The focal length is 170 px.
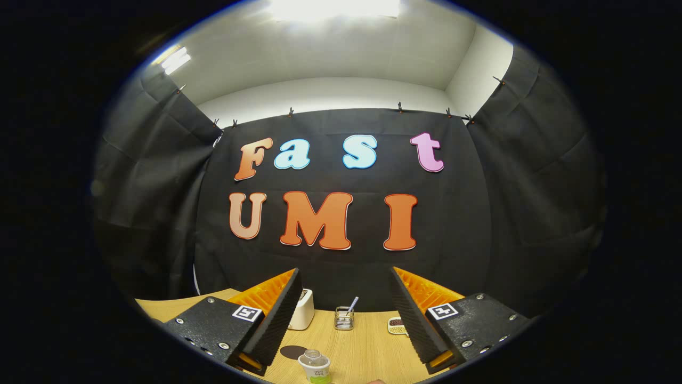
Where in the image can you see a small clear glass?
(344, 318)

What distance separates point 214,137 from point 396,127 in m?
1.493

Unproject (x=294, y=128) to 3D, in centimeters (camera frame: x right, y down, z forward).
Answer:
(-35.3, -55.2, 106.9)

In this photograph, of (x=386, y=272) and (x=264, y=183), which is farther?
(x=264, y=183)

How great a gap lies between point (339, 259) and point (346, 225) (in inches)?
7.17

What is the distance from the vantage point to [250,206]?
0.881m

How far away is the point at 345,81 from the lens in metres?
1.712

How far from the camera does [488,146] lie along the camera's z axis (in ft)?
2.654

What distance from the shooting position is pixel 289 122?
3.630ft

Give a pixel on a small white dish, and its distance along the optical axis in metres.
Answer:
(396, 325), 0.483 metres

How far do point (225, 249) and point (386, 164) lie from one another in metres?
1.103

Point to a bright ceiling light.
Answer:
(335,8)

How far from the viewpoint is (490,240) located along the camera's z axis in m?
0.688

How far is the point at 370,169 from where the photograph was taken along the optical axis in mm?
878

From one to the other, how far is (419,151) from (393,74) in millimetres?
1784

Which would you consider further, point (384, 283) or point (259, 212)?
point (259, 212)

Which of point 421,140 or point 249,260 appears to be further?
point 421,140

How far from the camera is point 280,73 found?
5.349 feet

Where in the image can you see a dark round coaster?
[293,352]

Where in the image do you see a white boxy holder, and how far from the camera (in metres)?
(302, 317), 0.460 metres

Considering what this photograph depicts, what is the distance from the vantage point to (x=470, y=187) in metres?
0.805

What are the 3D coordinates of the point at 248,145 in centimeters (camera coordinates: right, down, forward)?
(-70.9, -44.3, 106.7)

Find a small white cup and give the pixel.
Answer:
(315,369)
